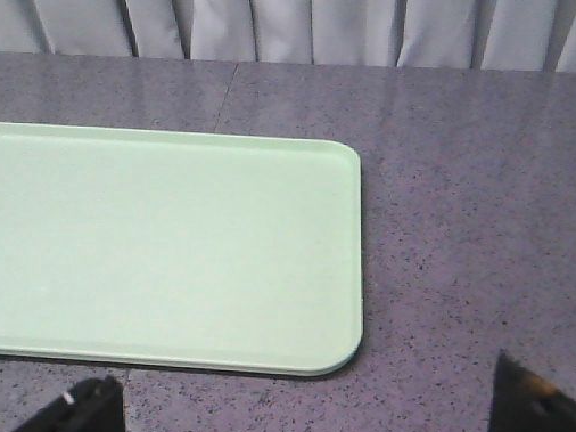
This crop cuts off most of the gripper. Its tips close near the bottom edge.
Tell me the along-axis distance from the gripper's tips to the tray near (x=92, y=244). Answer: 298 millimetres
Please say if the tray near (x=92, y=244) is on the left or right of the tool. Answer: left
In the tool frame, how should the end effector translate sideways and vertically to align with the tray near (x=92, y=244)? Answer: 154 millimetres left / 65 millimetres down
